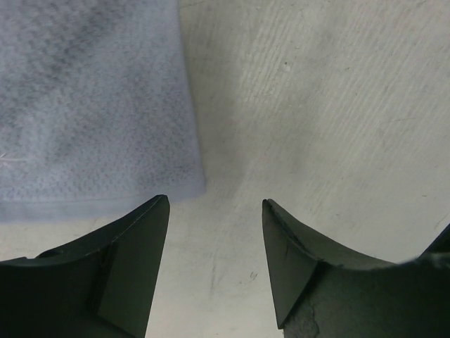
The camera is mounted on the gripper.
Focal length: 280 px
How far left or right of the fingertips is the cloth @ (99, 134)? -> 2.5 inches left.
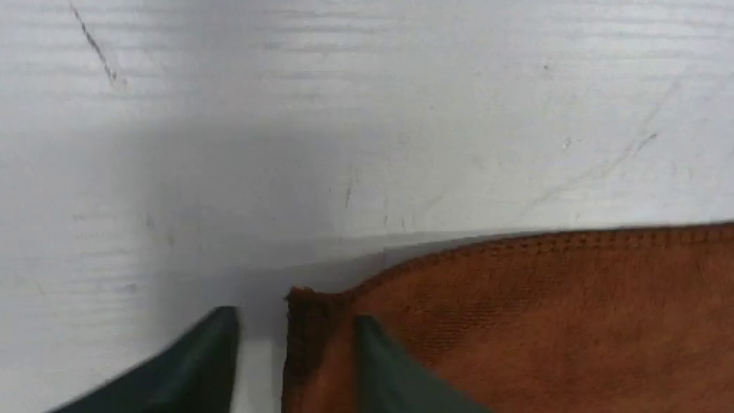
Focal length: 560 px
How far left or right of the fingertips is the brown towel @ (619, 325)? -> 4.1 inches right.
